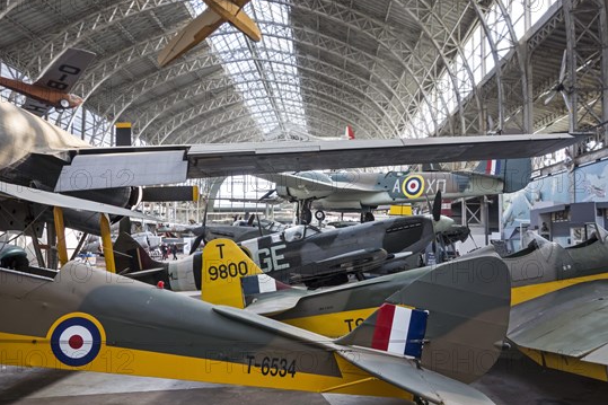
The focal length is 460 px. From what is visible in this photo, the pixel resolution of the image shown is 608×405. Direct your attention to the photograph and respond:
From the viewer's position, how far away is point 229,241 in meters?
5.68

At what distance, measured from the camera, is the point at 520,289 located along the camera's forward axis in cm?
504

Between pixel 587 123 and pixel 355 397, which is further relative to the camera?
pixel 587 123

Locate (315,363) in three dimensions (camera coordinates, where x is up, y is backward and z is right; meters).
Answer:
(-1.12, -3.18, 0.08)

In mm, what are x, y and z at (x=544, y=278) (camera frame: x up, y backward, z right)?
(-838, -5017, 2664)

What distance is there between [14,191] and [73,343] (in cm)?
113

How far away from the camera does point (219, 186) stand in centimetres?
6049

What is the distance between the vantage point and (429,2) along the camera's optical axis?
22198mm

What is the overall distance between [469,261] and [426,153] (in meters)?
2.87

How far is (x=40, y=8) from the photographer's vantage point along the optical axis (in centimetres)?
2159

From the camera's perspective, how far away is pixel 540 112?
2667 centimetres

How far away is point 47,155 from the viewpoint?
564 cm

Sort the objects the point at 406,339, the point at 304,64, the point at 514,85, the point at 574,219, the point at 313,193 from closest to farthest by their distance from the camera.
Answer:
1. the point at 406,339
2. the point at 574,219
3. the point at 313,193
4. the point at 514,85
5. the point at 304,64

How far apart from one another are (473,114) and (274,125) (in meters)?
39.4

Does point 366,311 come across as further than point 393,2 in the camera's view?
No

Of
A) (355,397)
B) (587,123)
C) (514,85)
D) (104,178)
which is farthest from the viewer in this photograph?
(587,123)

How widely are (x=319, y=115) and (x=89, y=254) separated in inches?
1464

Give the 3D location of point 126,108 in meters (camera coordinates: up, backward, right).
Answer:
(7.35, -36.73, -13.91)

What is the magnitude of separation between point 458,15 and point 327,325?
21028 millimetres

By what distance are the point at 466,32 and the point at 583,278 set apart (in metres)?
20.9

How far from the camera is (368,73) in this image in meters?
35.2

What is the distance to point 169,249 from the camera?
1402 inches

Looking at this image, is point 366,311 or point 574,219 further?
point 574,219
